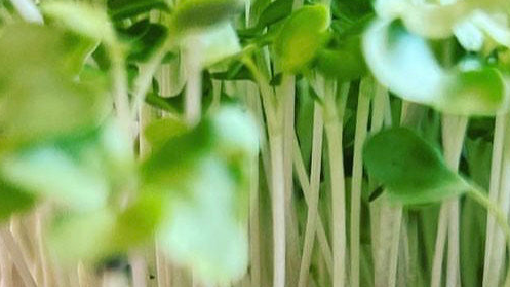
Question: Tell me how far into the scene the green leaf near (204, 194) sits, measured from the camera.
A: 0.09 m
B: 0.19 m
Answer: A

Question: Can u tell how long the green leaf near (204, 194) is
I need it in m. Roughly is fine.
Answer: 0.01 m.

